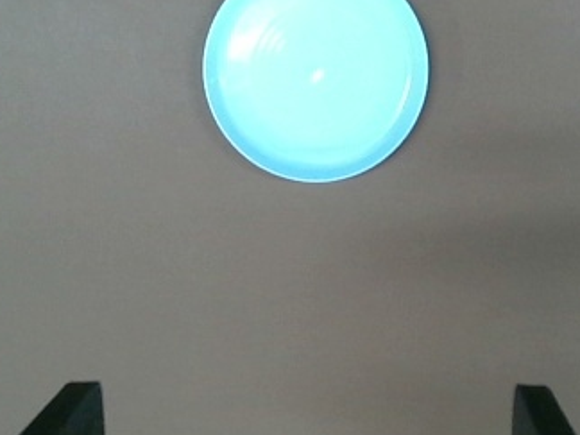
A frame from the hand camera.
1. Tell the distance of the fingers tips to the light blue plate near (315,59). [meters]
0.443 m
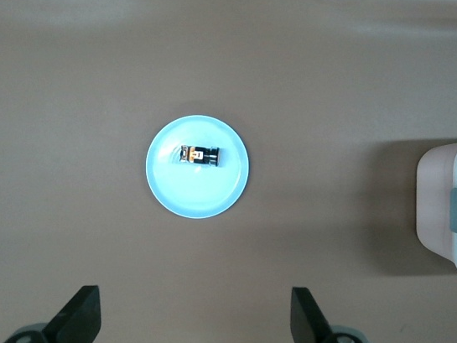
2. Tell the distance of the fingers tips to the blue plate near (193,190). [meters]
0.443 m
